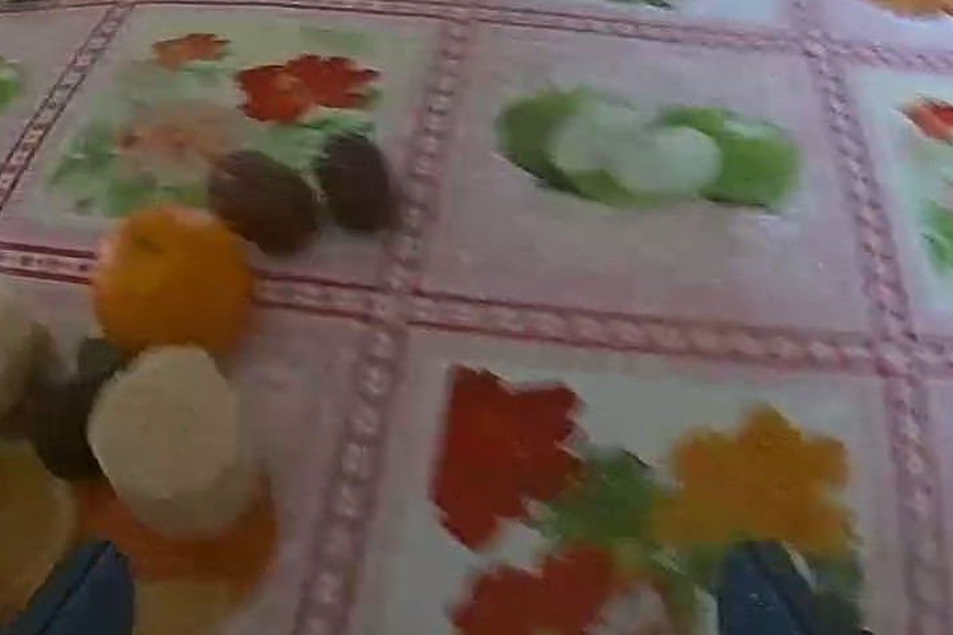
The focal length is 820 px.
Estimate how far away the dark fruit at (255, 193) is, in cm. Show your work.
Real size ≈ 3.0 cm
Edges: (216, 160), (310, 239)
Size in pixels = √((310 − 216)² + (239 − 160)²) = 123 px
Depth = focal length × real size / size in pixels = 820 × 3.0 / 123 = 20.0 cm
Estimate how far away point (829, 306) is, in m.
0.179
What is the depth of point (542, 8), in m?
0.256
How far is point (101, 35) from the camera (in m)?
0.256
